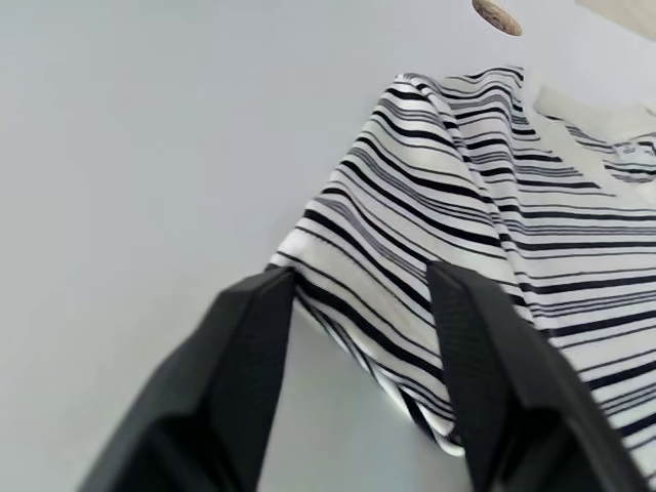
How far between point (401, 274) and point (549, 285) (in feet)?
0.299

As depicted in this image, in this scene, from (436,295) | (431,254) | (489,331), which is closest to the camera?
(489,331)

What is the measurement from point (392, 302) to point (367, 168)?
2.75 inches

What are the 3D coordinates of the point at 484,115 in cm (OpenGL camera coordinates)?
(9.1, 9.4, -19.7)

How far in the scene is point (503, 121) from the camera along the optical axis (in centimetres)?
19.8

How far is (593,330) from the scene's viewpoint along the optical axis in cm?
15.8

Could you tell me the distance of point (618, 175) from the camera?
22.6 cm

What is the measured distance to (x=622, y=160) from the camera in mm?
236

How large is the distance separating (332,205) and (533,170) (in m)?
0.149

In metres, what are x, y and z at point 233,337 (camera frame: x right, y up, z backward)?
(-0.021, -0.015, -0.061)

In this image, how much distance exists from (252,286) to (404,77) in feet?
0.585

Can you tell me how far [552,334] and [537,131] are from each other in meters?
0.146

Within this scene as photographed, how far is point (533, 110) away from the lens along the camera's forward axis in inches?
8.85

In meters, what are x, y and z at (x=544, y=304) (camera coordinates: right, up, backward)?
(0.103, -0.021, -0.156)

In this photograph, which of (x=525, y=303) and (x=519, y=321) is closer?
(x=519, y=321)

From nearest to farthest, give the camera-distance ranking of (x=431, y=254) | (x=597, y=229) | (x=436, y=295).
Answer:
(x=436, y=295) → (x=431, y=254) → (x=597, y=229)

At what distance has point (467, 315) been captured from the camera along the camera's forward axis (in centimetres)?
6.9

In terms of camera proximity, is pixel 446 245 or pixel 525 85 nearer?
pixel 446 245

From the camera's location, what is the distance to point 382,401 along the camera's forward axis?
0.109m

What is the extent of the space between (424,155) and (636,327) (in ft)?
0.480

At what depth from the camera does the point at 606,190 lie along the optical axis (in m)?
0.214

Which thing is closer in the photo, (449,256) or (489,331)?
(489,331)

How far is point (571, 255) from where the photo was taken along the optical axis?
17.6cm
